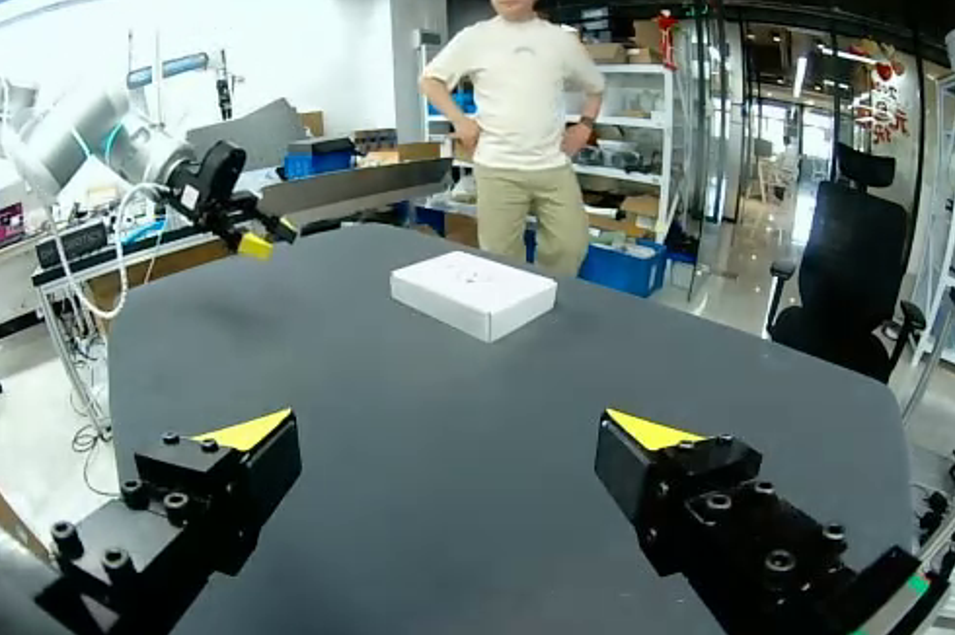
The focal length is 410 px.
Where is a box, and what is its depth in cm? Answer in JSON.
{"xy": [472, 295], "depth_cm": 53.4}
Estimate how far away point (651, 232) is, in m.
2.496
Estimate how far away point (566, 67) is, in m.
1.263
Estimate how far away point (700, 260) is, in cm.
243.2
